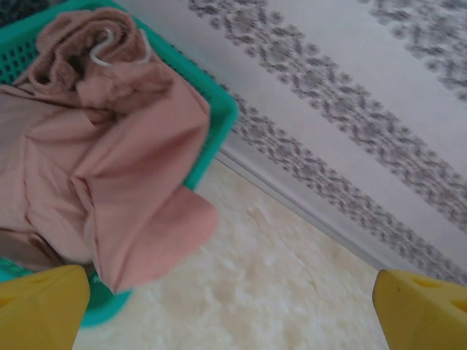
In the left-right direction, the pink shorts @ column 125, row 161 is displaced from the claw by 11.0 centimetres to the left.
From the fingertips, the distance to the basket @ column 220, row 109 comes to 36.8 centimetres.
